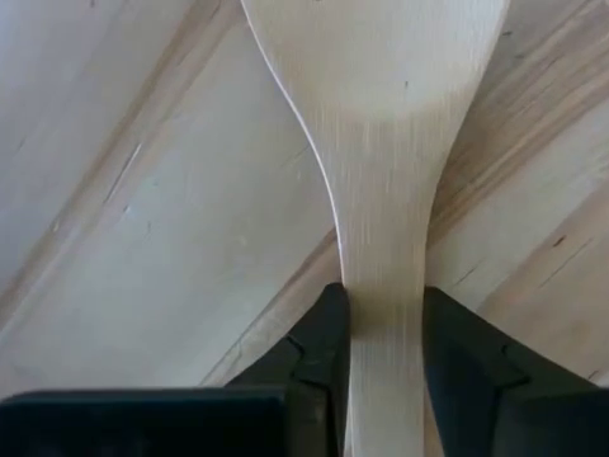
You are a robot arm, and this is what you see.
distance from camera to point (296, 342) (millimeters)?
Roughly 74 millimeters.
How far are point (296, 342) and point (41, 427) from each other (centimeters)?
About 4.2 centimeters, straight-line.
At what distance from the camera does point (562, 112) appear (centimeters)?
I'd say 6.7 centimeters.
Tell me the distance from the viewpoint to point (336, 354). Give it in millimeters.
Around 71 millimeters.
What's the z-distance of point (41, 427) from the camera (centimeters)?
Estimated at 3.9 centimeters.
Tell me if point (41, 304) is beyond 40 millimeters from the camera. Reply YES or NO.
YES
